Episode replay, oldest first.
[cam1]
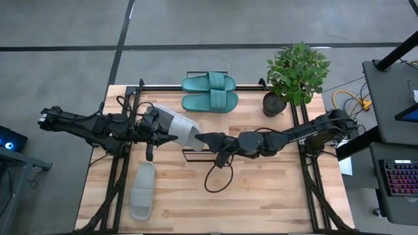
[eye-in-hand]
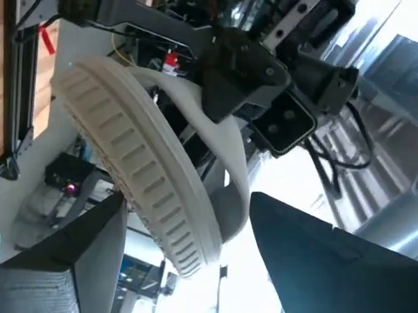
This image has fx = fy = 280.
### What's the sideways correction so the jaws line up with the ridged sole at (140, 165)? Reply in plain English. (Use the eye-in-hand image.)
2.0 cm to the left.

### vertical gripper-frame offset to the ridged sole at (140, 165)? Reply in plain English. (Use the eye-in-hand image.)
Target offset 1.8 cm up.

